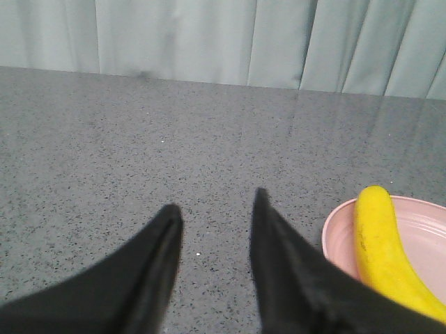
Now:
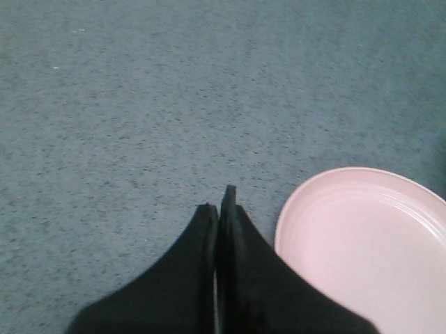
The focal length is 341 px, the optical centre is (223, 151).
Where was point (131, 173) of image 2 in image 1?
[187, 203]
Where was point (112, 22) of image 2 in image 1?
[178, 109]
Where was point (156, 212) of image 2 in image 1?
[208, 232]
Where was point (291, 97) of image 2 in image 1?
[331, 163]
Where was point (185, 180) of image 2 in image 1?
[236, 212]
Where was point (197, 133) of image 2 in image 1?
[246, 181]
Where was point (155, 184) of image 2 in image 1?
[208, 213]
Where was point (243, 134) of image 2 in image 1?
[289, 184]
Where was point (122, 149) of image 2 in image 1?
[180, 186]
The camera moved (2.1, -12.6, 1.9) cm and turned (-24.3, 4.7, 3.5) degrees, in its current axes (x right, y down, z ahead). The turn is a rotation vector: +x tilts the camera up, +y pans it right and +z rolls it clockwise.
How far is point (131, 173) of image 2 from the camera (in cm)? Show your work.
Same point in image 1: (187, 203)
Lens distortion: small
Corrected for the turn = (187, 203) rotated by (24.3, -4.7, -3.5) degrees = (156, 58)
Disparity in y = 58 - 173 = -115 px
Pixels from centre = 58 - 151 = -93 px
Depth = (focal length * move down - pixels from centre * move ahead) / disparity = (341 * (-12.6) - (-93) * 1.9) / (-115) = (-4296.6 - (-176.7)) / (-115) = -4119.9 / (-115) = 35.8 cm
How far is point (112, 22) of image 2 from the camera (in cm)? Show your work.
Same point in image 1: (178, 109)
Lens distortion: small
Corrected for the turn = (178, 109) rotated by (24.3, -4.7, -3.5) degrees = (131, -54)
Disparity in y = -54 - 22 = -76 px
Pixels from centre = -54 - 151 = -205 px
Depth = (focal length * move down - pixels from centre * move ahead) / disparity = (341 * (-12.6) - (-205) * 1.9) / (-76) = (-4296.6 - (-389.5)) / (-76) = -3907.1 / (-76) = 51.4 cm
